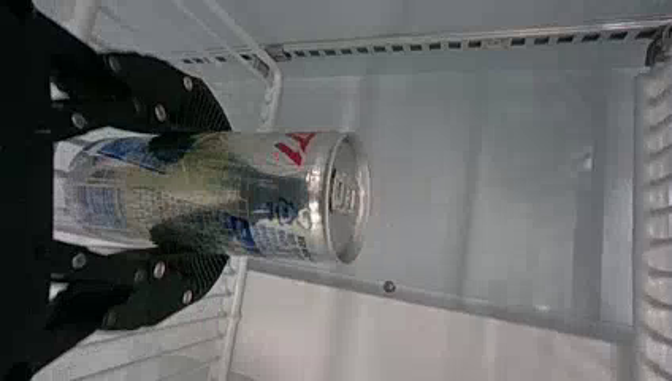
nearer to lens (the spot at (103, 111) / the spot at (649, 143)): The spot at (103, 111).
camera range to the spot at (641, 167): 20.5 cm.
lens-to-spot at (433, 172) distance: 27.6 cm.
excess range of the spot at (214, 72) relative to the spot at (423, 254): 6.2 cm.
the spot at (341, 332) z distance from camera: 26.0 cm.
